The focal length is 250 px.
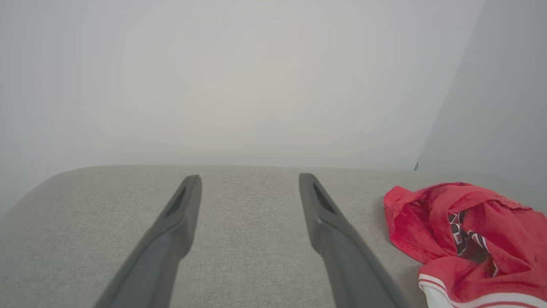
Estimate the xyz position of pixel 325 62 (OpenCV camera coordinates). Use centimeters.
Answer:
(12.8, -22.5, 60.9)

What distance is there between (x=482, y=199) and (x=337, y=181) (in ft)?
0.67

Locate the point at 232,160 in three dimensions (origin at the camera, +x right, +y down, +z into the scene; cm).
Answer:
(-11.8, 1.8, 70.6)

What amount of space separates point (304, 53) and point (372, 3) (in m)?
0.18

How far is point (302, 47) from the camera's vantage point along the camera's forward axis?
57.8 centimetres

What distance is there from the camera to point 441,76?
27.41 inches

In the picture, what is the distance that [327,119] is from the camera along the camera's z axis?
69.7 centimetres

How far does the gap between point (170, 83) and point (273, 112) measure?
0.870ft

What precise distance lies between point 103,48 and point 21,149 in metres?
0.37

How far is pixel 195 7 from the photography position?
1.594 ft

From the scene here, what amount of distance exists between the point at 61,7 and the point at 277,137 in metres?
0.56

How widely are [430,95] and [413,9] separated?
0.826ft

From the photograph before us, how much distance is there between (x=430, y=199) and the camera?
1.194 ft

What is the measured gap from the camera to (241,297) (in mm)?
263

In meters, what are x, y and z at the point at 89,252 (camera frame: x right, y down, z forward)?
(-0.223, 0.121, 0.285)

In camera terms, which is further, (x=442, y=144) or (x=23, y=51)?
(x=442, y=144)

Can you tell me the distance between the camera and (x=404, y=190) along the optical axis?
387mm

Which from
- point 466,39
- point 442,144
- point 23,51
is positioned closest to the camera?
point 23,51

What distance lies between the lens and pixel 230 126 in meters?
0.65

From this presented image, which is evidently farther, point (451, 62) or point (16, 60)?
point (451, 62)

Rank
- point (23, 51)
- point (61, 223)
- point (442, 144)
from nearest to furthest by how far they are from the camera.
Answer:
point (61, 223)
point (23, 51)
point (442, 144)

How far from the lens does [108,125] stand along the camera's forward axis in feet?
1.92

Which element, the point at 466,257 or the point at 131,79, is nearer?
the point at 466,257
